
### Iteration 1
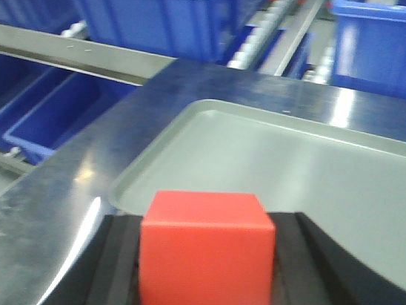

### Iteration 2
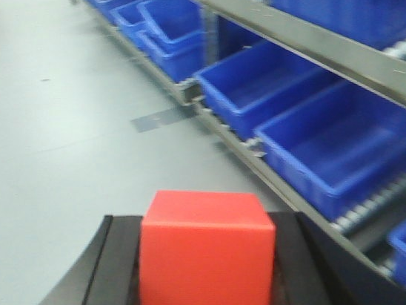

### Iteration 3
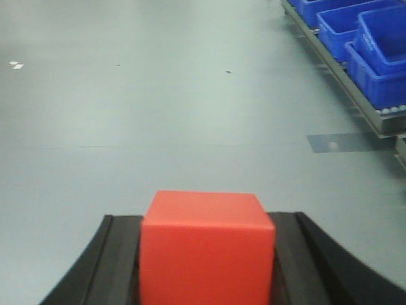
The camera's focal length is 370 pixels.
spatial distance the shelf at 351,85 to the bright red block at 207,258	168.2 cm
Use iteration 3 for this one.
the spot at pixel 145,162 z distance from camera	166.2 cm
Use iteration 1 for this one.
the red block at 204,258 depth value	8.8 cm
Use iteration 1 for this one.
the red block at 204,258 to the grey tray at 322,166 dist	39.5 cm
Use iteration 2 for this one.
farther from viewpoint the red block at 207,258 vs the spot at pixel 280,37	The spot at pixel 280,37
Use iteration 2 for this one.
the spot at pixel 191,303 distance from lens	8.7 cm
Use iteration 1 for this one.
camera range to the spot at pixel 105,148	50.1 cm
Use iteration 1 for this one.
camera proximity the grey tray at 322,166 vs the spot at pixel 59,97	The grey tray at 322,166
